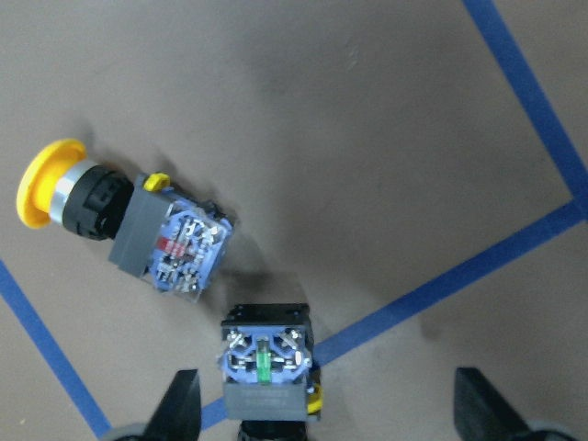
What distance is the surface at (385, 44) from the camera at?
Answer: 17.2 centimetres
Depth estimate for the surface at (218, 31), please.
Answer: 17.5 centimetres
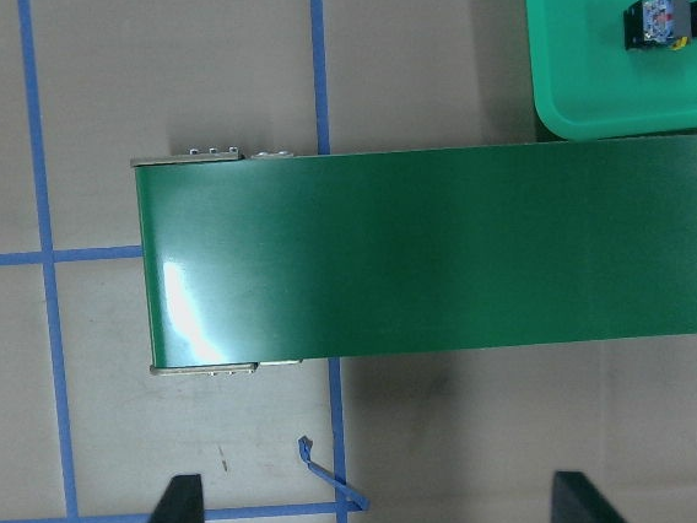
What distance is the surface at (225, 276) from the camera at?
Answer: 41.2 centimetres
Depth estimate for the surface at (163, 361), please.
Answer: 41.5 centimetres
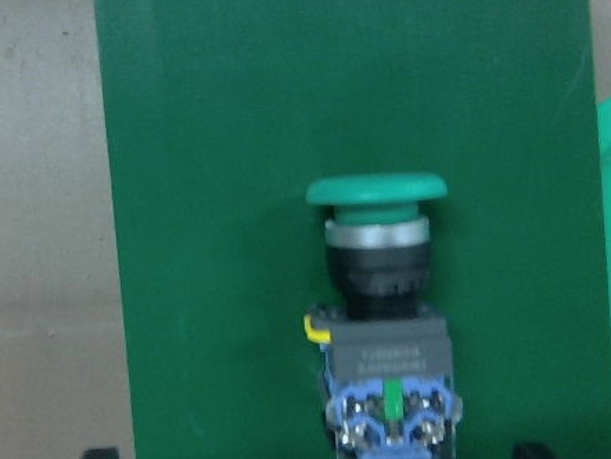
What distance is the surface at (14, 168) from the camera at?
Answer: 25.5 centimetres
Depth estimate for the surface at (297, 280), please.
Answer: 19.0 centimetres
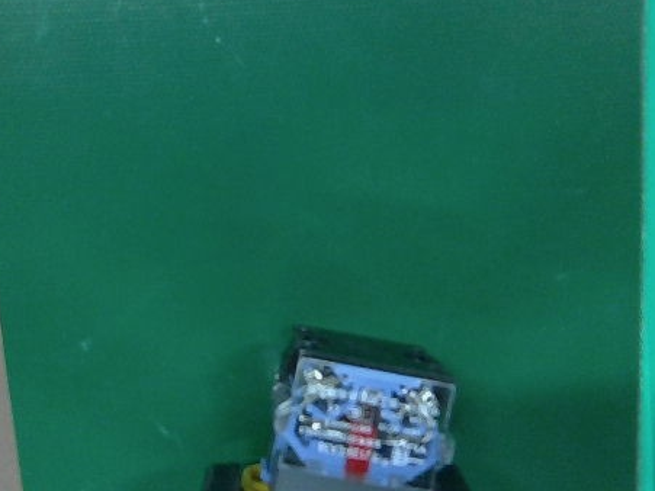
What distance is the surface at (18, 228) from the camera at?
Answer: 14.3 centimetres
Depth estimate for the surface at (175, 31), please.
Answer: 14.0 centimetres
